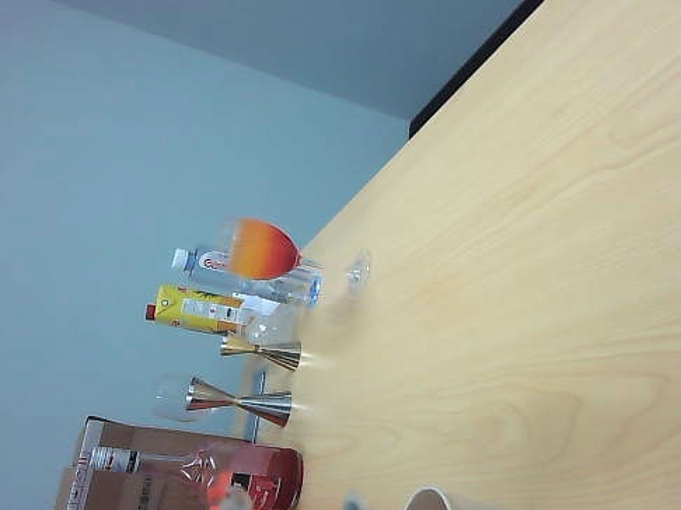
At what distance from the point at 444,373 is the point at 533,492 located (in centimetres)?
16.8

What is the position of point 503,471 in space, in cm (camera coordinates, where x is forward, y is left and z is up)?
(48.4, -12.5, -16.6)

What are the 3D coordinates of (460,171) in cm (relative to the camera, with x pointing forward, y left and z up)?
(67.2, -12.7, 8.8)

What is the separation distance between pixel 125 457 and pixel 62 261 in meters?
1.178

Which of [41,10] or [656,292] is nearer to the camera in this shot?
[656,292]

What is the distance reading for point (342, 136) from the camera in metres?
2.480

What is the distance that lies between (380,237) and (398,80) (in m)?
1.685

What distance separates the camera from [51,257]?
1888 millimetres

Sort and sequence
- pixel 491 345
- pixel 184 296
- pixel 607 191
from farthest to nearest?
1. pixel 184 296
2. pixel 491 345
3. pixel 607 191

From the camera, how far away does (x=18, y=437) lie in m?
1.705

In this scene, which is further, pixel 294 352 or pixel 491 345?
pixel 294 352

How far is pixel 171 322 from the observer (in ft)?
3.869

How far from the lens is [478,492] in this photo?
509 mm

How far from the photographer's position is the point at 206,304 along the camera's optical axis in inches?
46.84

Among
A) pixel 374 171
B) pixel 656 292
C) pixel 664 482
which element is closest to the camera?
pixel 664 482

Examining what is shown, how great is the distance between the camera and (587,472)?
404 mm

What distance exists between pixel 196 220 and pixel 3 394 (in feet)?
2.479

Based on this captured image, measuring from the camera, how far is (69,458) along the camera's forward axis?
68.50 inches

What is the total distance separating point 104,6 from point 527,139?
1.984 meters

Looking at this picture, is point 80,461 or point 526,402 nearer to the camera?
point 526,402

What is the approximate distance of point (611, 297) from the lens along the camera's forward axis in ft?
1.380

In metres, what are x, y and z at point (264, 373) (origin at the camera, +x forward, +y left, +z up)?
(1.252, 0.150, -0.233)

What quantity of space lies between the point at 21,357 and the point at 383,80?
1.534 meters
